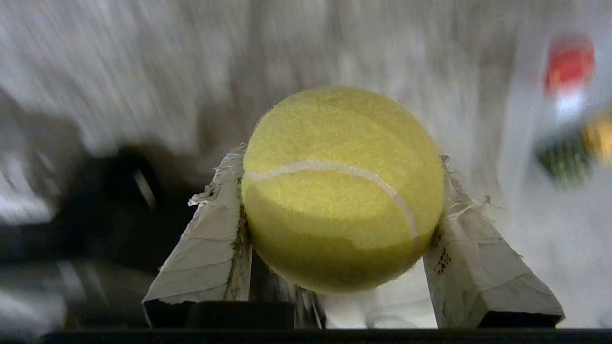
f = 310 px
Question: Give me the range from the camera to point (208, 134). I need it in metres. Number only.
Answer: 0.482

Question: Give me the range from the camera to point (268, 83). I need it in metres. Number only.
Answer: 0.427

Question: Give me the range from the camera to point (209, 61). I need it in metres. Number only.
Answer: 0.412

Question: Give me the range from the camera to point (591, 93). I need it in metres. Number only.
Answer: 0.419

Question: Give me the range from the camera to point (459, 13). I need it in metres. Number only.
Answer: 0.364

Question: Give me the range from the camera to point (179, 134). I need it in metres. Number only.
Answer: 0.483

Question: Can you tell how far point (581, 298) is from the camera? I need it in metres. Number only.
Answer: 0.731

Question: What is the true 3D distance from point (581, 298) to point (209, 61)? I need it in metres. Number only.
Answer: 0.961

